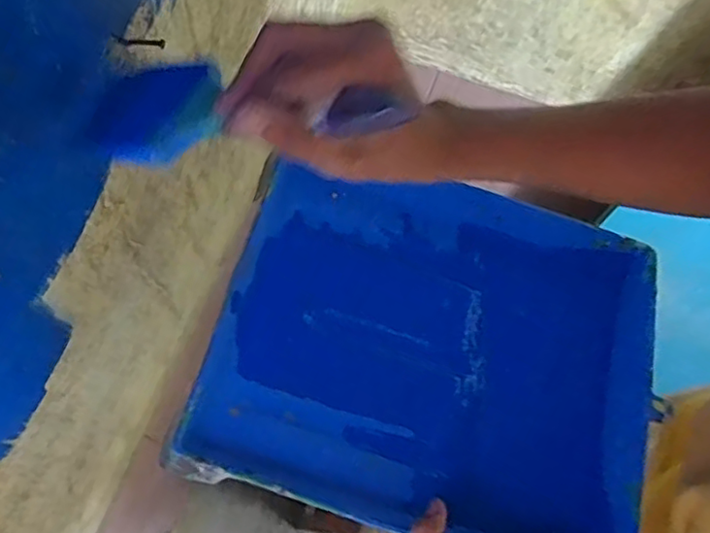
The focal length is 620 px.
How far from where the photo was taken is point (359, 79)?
0.991 ft

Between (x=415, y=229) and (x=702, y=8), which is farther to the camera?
(x=702, y=8)

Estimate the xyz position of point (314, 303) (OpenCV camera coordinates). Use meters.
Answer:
(-0.035, 0.032, 0.524)

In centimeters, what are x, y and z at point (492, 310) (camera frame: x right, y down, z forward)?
(11.7, 3.9, 56.5)

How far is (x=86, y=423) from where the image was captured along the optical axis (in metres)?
0.649

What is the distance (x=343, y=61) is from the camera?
0.304 m

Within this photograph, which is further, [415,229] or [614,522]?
[415,229]

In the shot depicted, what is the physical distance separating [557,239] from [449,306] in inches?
4.50

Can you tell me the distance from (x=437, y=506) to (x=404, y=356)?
131 millimetres

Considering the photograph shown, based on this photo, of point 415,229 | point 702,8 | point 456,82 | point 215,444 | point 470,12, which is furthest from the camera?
point 456,82

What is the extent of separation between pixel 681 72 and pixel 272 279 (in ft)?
2.771

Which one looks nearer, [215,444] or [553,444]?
[215,444]

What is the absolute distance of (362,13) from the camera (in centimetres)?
109.0

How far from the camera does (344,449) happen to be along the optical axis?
485mm

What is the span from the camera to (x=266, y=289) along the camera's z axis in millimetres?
510

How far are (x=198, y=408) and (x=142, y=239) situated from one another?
0.228 m

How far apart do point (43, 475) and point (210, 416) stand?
26.2 cm

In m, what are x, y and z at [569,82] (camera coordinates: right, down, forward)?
(0.357, -0.312, 1.137)

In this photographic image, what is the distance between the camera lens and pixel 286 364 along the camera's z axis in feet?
1.640

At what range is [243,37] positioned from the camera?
0.672 metres

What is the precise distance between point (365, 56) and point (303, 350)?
0.879 feet

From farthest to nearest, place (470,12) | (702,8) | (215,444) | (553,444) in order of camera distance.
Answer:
(470,12) → (702,8) → (553,444) → (215,444)

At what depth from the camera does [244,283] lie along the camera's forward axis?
0.503 m
